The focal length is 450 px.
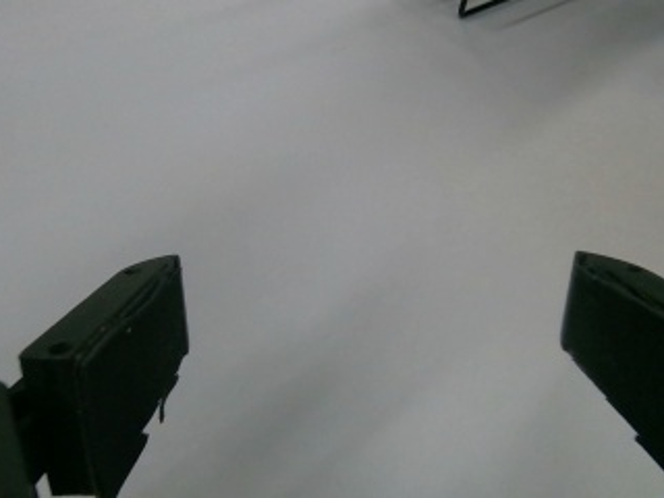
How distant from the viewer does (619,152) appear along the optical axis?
0.25 m

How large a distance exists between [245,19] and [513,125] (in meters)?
0.18

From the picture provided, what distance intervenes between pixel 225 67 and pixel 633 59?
275mm

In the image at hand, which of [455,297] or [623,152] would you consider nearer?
[455,297]

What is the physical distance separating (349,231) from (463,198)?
0.06 meters

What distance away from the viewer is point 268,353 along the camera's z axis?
160 mm

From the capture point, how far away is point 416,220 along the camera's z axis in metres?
0.20

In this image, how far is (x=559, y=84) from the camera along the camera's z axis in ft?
0.92

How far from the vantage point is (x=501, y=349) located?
17.0cm

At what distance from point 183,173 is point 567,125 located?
0.21 metres

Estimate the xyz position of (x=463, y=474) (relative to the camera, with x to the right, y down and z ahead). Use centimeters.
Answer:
(4.2, 7.2, 14.3)

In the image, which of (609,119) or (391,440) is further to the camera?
(609,119)

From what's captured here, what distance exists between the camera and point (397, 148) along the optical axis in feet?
0.76

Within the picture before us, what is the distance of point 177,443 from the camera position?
0.459 ft

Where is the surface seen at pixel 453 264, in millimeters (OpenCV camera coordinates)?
(51, 7, 191)

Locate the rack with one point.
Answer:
[480, 9]

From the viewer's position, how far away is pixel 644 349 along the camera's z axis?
0.07 meters

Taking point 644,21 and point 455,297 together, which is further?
point 644,21
